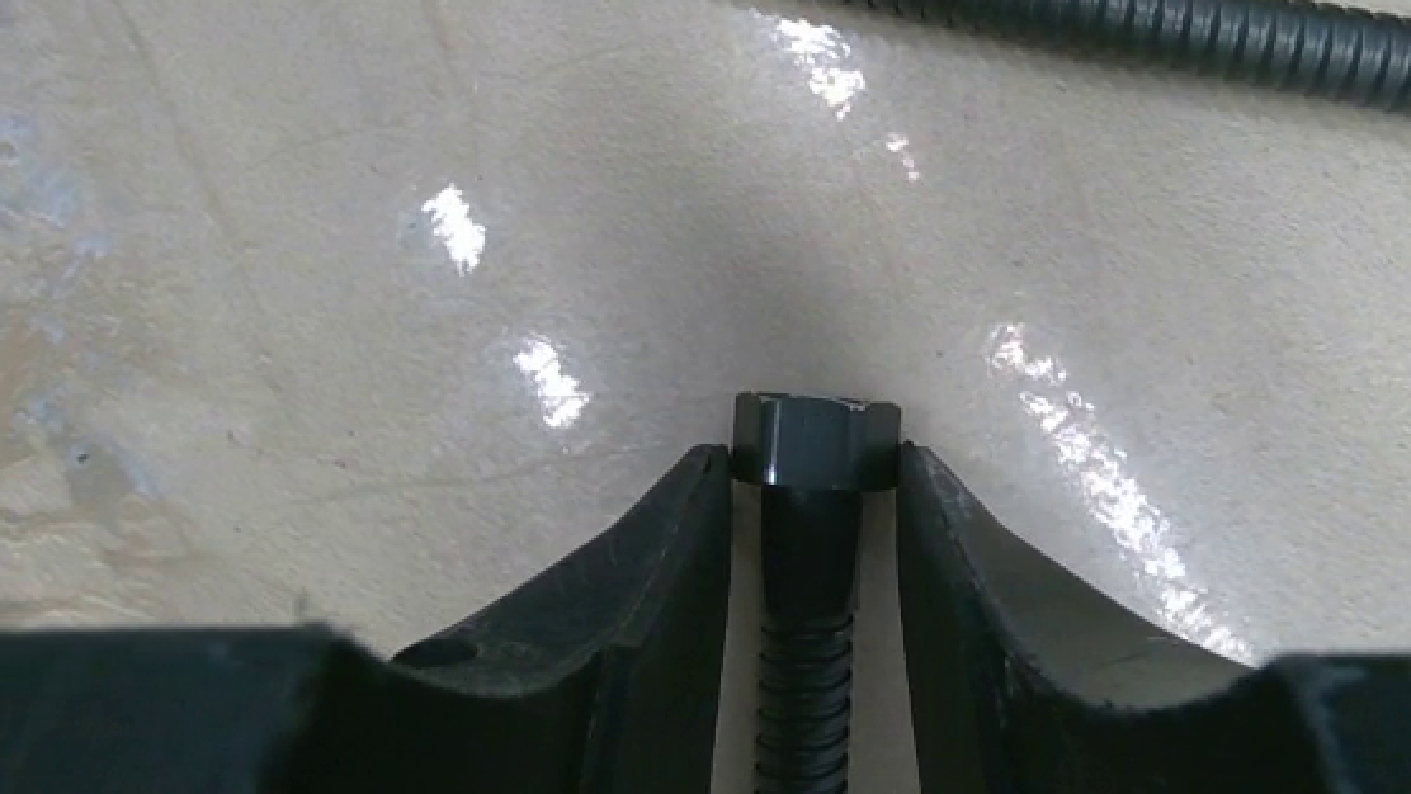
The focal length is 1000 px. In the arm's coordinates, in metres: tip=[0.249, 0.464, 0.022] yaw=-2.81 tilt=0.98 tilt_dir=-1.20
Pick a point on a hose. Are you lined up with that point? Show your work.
Hose: at (808, 739)
Going straight down, the gripper lands at: (812, 467)
Offset right in the image ≈ 0.000 m
Offset up in the image ≈ -0.038 m
Image right, in the arm's axes = (cos(yaw), sin(yaw)) = (cos(-2.81), sin(-2.81)) = (-0.946, -0.326)
Image up, in the arm's axes = (-sin(yaw), cos(yaw)) = (0.326, -0.946)
Move = offset right × image right + offset up × image up = 0.000 × (-0.946, -0.326) + (-0.038) × (0.326, -0.946) = (-0.012, 0.036) m
New position = tip + move = (0.249, 0.464) + (-0.012, 0.036) = (0.237, 0.500) m
Length of the move = √((-0.012)² + 0.036²) = 0.038 m
Lined up (within 0.02 m)? 0.038 ≥ 0.02, so no
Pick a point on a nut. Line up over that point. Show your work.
Nut: at (815, 440)
Going straight down, the gripper lands at: (812, 467)
Offset right in the image ≈ 0.001 m
Offset up in the image ≈ 0.004 m
Image right, in the arm's axes = (cos(yaw), sin(yaw)) = (cos(-2.81), sin(-2.81)) = (-0.946, -0.326)
Image up, in the arm's axes = (-sin(yaw), cos(yaw)) = (0.326, -0.946)
Move = offset right × image right + offset up × image up = 0.001 × (-0.946, -0.326) + 0.004 × (0.326, -0.946) = (0.000, -0.004) m
New position = tip + move = (0.249, 0.464) + (0.000, -0.004) = (0.249, 0.460) m
Length of the move = √(0.000² + (-0.004)²) = 0.004 m
Lined up before moving (within 0.02 m)? 0.004 < 0.02, so yes
